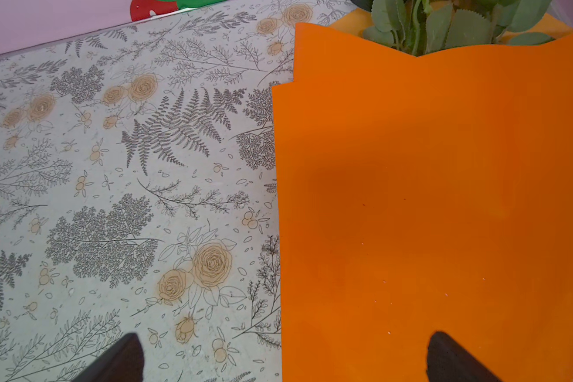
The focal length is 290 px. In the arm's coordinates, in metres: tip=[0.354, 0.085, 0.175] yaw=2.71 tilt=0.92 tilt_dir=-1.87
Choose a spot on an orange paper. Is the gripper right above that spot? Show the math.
Orange paper: pixel (437, 200)
Spot straight below the gripper: (312, 341)
Gap right in the image: about 0.106 m
Gap up in the image: about 0.095 m
Image right, in the arm's axes = (cos(yaw), sin(yaw)) = (cos(2.71), sin(2.71)) = (-0.908, 0.418)
Image up, in the arm's axes = (-sin(yaw), cos(yaw)) = (-0.418, -0.908)
Move = gap right * image right + gap up * image up = 0.106 * (-0.908, 0.418) + 0.095 * (-0.418, -0.908) = (-0.136, -0.042) m
New position = tip + move = (0.354, 0.085) + (-0.136, -0.042) = (0.218, 0.043) m
Length of the move = sqrt((-0.136)^2 + (-0.042)^2) = 0.142 m
Lined up (within 0.02 m)? 0.142 >= 0.02, so no
